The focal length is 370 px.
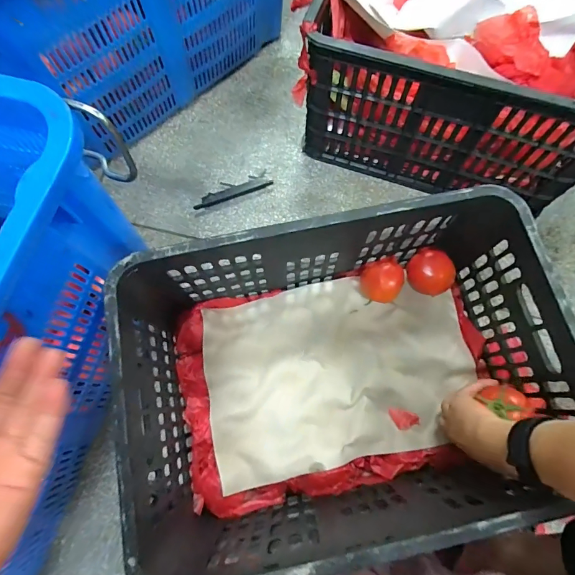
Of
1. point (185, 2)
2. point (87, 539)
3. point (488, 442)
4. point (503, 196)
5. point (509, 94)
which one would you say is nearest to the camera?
point (488, 442)

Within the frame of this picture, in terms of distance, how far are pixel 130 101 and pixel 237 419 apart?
60.6 cm

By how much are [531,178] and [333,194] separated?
344 mm

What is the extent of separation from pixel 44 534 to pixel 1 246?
1.393ft

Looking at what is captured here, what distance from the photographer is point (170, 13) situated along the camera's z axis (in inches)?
24.44

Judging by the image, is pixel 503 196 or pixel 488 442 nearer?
pixel 488 442

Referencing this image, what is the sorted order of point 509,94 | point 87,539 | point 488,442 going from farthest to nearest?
1. point 87,539
2. point 509,94
3. point 488,442

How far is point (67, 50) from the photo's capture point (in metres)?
0.553

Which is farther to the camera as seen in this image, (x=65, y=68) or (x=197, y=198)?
(x=197, y=198)

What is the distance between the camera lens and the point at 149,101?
0.725 metres

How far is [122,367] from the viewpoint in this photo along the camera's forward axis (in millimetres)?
383

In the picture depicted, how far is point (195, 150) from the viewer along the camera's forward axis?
0.783 m

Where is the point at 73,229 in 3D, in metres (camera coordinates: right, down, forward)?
(-0.229, -0.062, 0.394)

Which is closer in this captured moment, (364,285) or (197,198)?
(364,285)

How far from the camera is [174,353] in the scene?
22.25 inches

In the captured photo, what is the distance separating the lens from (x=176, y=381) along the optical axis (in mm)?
550

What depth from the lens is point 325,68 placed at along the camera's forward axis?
1.872 feet

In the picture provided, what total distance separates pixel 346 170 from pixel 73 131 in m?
0.522

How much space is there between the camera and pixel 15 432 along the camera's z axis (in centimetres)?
23.6

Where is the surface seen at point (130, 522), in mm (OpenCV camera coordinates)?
(-145, 216, 339)

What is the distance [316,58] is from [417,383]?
20.31 inches

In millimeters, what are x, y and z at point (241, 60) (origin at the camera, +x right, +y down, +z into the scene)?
(-104, -509, 827)

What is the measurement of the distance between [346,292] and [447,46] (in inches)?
16.91
